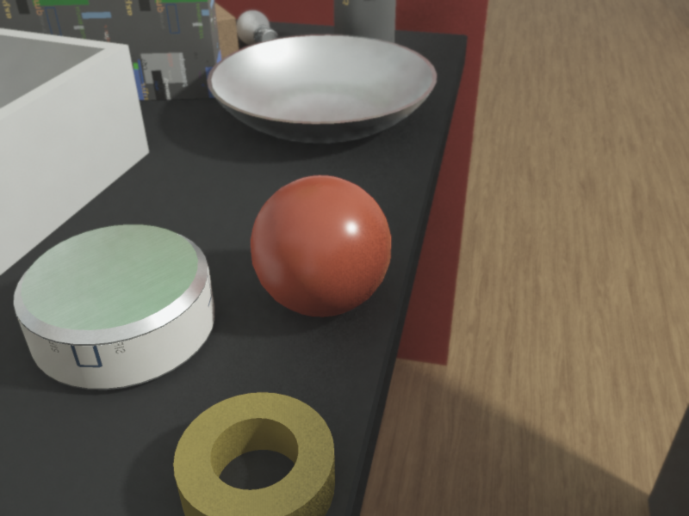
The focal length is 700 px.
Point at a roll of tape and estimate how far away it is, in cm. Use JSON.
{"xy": [253, 433], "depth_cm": 27.3}
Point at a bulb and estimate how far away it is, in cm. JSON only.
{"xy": [254, 28], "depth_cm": 62.0}
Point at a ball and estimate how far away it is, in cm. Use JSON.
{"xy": [320, 246], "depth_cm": 30.0}
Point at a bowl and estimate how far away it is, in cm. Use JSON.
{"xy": [322, 86], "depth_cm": 55.6}
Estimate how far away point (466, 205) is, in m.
1.65
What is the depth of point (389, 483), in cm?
103.5
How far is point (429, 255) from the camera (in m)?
1.10
